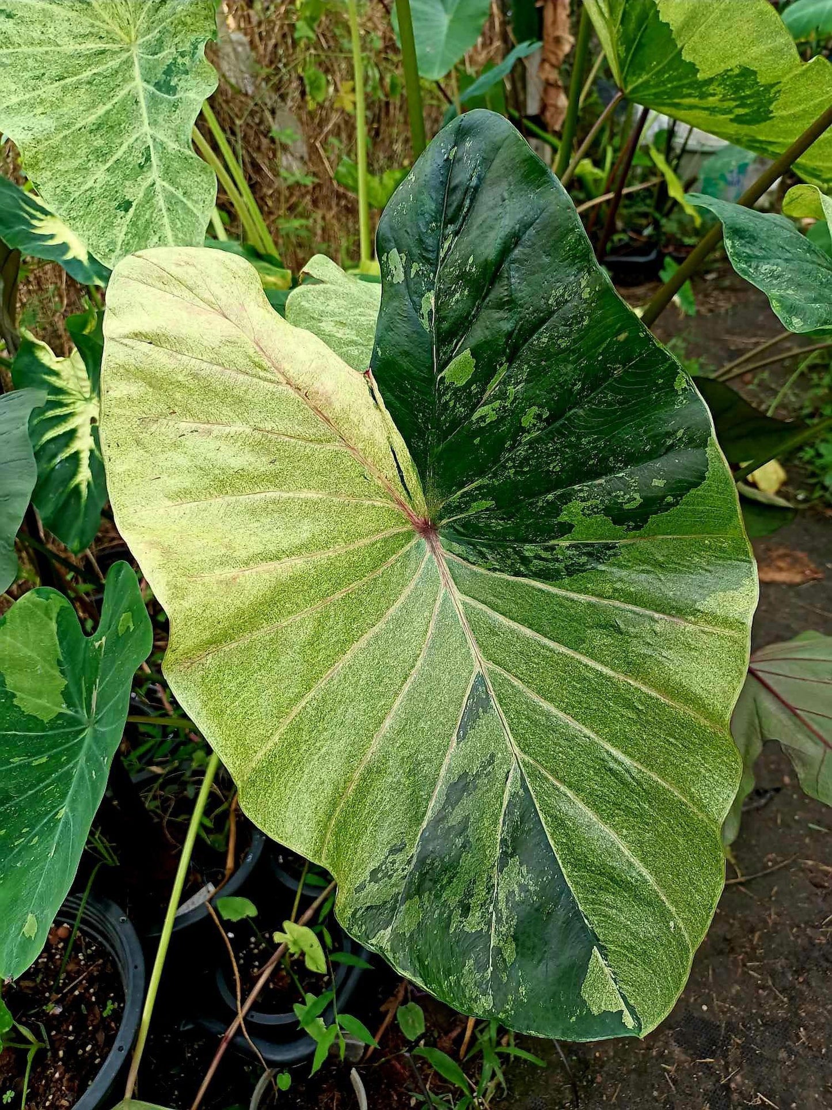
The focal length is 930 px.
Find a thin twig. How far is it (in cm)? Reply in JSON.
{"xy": [760, 872], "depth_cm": 101.3}
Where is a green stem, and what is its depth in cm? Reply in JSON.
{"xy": [167, 921], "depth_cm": 66.2}
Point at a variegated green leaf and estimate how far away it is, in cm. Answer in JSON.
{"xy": [455, 591], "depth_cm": 52.9}
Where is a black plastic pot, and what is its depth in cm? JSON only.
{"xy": [225, 889], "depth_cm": 84.3}
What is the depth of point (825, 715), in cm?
73.4
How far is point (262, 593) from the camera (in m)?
0.496
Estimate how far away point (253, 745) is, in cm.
48.7
